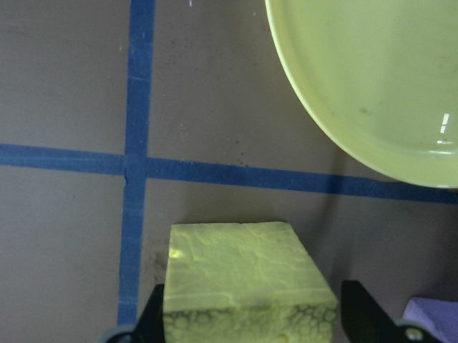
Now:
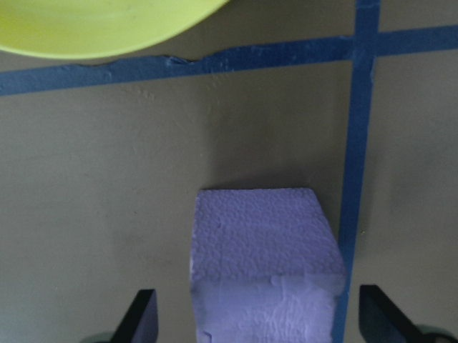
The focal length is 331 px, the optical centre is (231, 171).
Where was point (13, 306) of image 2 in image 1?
out of view
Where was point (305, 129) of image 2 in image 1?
out of view
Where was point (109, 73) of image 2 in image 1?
[389, 190]
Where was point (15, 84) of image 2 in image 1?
[312, 184]
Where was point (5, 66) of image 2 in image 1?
[313, 169]
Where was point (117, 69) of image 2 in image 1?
[396, 189]
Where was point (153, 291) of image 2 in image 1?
on the gripper
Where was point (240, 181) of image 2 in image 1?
[445, 293]
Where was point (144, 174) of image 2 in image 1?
[374, 275]
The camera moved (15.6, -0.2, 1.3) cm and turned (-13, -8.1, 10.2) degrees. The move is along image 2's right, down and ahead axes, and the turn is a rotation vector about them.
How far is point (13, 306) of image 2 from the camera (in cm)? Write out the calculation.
Match in image 1: out of view, so can't triangulate
Depth ≈ 20.8 cm
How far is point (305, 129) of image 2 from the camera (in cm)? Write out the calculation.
Match in image 1: out of view, so can't triangulate
Depth ≈ 15.8 cm
